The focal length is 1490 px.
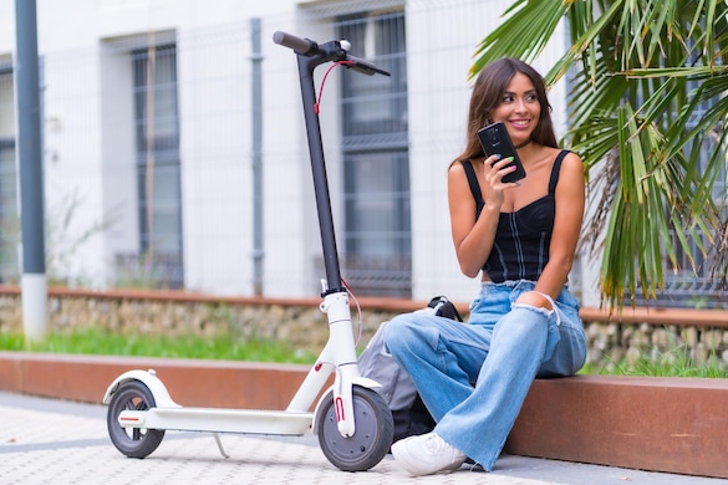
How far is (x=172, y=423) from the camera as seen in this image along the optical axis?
17.8 feet

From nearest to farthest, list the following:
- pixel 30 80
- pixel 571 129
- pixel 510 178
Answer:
pixel 510 178 → pixel 571 129 → pixel 30 80

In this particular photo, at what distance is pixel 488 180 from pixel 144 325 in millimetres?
6263

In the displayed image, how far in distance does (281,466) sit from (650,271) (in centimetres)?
151

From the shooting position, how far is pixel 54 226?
42.1ft

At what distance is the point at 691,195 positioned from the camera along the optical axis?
577 centimetres

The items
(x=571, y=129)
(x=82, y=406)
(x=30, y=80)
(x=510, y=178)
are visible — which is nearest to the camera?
(x=510, y=178)

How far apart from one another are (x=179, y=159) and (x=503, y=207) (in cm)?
750

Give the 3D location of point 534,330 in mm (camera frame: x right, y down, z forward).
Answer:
(549, 283, 4809)

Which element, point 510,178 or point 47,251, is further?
point 47,251

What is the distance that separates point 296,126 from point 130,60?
7.36 feet

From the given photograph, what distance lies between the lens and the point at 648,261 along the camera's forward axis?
17.8 ft

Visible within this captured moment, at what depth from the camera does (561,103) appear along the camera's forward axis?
870cm

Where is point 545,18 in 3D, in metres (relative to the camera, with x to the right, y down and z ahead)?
(0.69, -0.86, 5.68)

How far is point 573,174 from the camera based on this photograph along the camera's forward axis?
5071 millimetres

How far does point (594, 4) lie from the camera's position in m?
6.77

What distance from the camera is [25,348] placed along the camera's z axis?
9.20 metres

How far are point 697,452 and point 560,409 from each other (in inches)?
22.4

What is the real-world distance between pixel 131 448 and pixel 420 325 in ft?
4.39

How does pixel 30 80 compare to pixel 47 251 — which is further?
pixel 47 251

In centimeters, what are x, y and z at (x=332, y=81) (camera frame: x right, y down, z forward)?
(-23, -121, 1125)

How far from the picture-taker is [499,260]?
5.14 m

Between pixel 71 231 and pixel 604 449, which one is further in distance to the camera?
pixel 71 231
